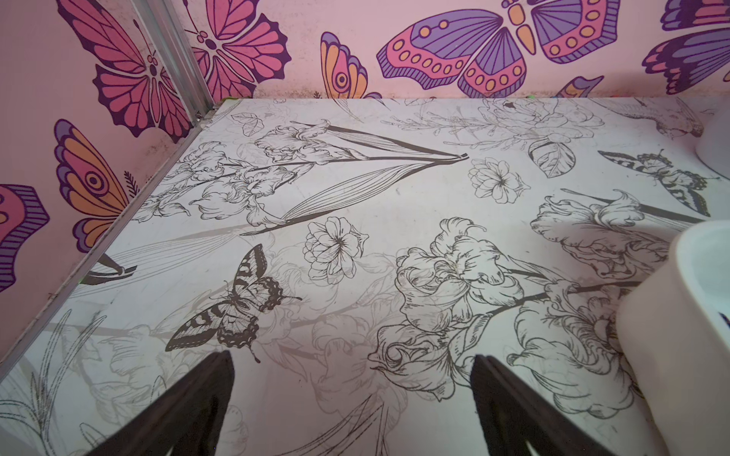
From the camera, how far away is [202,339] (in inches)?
6.87

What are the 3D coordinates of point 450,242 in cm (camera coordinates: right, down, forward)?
(7.8, 1.4, 21.3)

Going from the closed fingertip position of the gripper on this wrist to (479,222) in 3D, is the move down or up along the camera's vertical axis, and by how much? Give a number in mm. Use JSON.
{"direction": "up", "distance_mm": 52}

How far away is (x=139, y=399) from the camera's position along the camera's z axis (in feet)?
0.51

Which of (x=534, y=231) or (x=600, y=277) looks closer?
(x=600, y=277)

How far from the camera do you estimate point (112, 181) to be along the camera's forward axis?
12.43 inches

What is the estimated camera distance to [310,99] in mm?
386

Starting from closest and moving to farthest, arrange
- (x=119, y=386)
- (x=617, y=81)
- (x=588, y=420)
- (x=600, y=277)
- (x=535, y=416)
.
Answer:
(x=535, y=416)
(x=588, y=420)
(x=119, y=386)
(x=600, y=277)
(x=617, y=81)

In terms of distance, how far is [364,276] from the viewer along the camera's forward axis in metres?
0.20

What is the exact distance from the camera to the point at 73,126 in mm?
280

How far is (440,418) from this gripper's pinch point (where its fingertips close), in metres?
0.08

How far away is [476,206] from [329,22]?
28.2cm

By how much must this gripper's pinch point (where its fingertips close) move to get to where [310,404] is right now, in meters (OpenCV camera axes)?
(-0.027, 0.048, 0.053)

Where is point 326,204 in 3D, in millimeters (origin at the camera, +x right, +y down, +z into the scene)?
(-30, -18, 248)

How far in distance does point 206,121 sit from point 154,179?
0.395 ft

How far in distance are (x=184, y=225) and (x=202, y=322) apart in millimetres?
101

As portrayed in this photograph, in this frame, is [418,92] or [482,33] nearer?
[482,33]

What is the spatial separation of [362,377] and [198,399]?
0.11m

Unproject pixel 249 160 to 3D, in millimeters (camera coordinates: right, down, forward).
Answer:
(-125, -70, 299)

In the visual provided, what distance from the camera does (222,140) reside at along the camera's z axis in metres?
0.33

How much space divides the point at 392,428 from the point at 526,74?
1.396 feet

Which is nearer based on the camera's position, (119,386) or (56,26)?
(119,386)

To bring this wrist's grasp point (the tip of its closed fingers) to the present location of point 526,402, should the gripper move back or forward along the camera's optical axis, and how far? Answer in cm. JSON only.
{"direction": "back", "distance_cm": 1.8}

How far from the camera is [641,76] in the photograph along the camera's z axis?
34.7 centimetres

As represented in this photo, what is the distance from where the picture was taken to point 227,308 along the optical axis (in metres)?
0.19

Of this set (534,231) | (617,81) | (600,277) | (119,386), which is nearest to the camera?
(119,386)

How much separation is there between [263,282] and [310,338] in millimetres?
58
